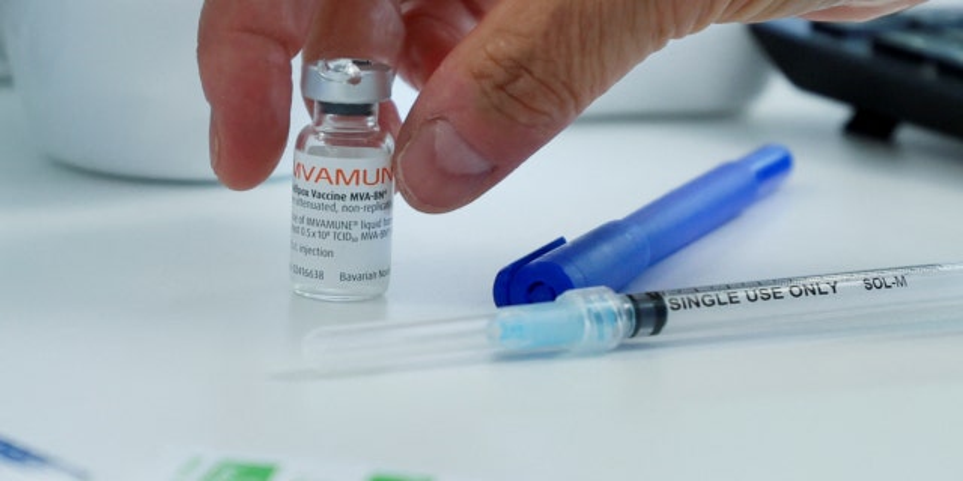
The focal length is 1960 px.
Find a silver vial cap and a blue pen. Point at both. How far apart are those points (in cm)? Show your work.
Silver vial cap: pixel (346, 81), depth ~ 29.3 cm
Blue pen: pixel (644, 232), depth ~ 31.8 cm
Gap across the image ~ 5.2 cm
Depth gap = 31.8 - 29.3 = 2.5 cm
Straight-line distance = sqrt(gap across the image**2 + depth gap**2) = sqrt(5.2**2 + 2.5**2) = 5.8 cm
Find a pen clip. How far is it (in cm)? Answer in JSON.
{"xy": [515, 268], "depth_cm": 29.9}
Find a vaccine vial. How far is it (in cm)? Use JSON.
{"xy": [342, 185], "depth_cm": 29.6}
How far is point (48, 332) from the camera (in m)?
0.282
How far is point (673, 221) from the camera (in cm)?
33.2
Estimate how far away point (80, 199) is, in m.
0.355
